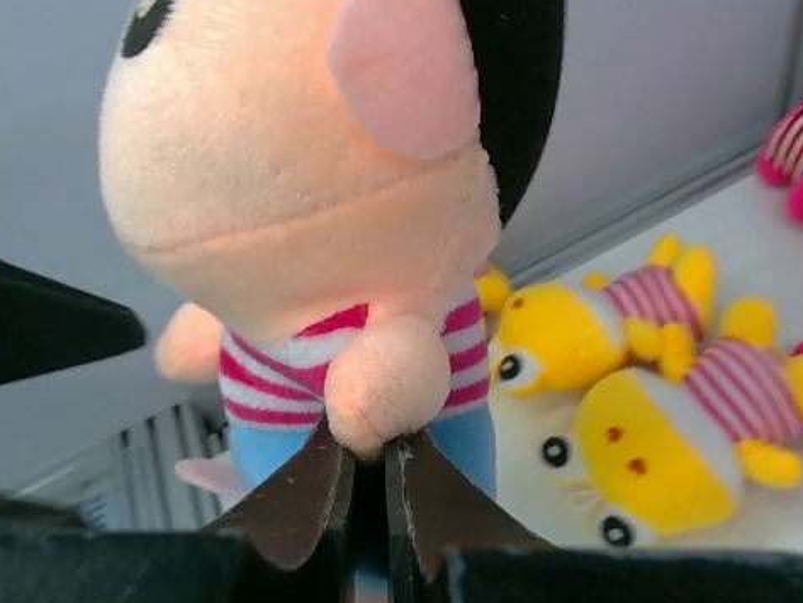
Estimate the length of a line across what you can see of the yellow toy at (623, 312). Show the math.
Physical span ≈ 16.9 cm
Edges: (496, 332), (714, 298)
Apparent span = sqrt((714 - 496)^2 + (332 - 298)^2) = 221 px
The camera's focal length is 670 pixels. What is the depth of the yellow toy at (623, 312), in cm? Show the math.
Depth = focal length * physical span / apparent span = 670 * 16.9 / 221 = 51.2 cm
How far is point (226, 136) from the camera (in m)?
0.102
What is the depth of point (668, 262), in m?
0.554
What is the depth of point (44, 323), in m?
0.188
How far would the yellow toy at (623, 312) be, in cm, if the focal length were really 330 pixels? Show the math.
Depth = focal length * physical span / apparent span = 330 * 16.9 / 221 = 25.2 cm
